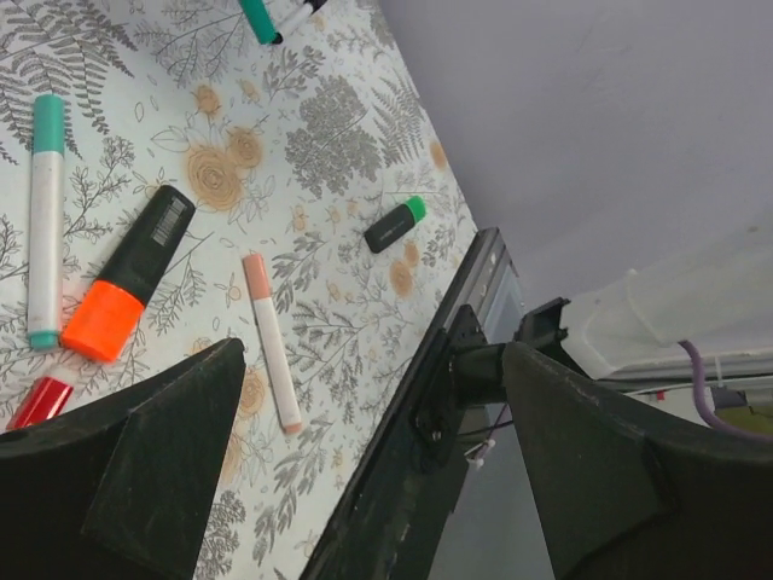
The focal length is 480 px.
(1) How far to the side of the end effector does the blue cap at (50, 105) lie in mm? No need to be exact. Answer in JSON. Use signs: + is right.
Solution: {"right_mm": -159}
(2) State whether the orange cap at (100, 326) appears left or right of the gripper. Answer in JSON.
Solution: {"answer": "left"}
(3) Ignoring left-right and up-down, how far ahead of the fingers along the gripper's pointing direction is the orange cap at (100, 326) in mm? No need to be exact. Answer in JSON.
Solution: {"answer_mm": 46}
